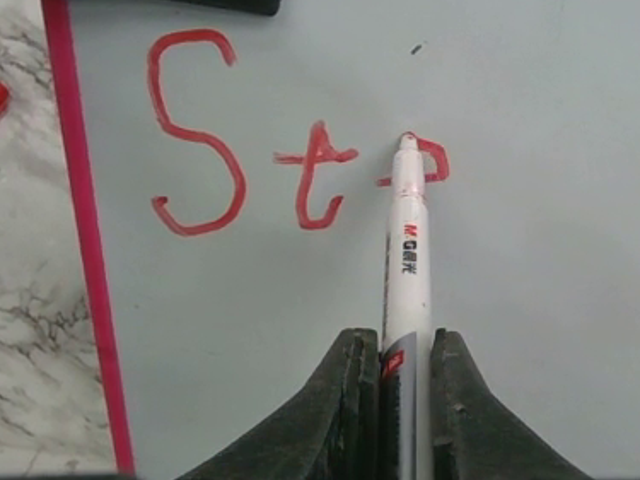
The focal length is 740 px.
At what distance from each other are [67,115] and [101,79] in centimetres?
1.4

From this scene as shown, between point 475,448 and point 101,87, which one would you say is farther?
point 101,87

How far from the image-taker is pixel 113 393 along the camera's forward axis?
250mm

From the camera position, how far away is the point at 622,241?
8.39 inches

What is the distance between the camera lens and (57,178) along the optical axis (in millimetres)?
413

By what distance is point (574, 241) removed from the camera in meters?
0.214

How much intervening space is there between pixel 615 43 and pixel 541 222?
55 millimetres

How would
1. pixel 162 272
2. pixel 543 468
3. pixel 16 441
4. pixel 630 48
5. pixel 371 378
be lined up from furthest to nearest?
pixel 16 441 > pixel 162 272 > pixel 630 48 > pixel 371 378 > pixel 543 468

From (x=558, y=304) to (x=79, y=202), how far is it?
0.144m

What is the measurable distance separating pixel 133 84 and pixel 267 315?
78mm

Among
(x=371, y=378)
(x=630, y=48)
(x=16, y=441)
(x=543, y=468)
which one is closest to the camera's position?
(x=543, y=468)

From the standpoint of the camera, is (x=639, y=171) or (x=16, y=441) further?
(x=16, y=441)

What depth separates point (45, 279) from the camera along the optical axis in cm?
39.5

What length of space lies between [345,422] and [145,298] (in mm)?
142

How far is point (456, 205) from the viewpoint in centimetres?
20.9

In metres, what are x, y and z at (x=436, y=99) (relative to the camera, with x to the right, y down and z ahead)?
(0.031, -0.037, 0.192)

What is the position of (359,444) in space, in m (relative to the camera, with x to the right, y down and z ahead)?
(0.005, 0.025, 0.089)

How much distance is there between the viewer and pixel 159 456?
0.265m

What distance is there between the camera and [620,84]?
18.7cm

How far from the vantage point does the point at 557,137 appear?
0.196 meters

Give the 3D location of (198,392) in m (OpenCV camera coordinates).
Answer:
(-0.038, 0.050, 0.248)
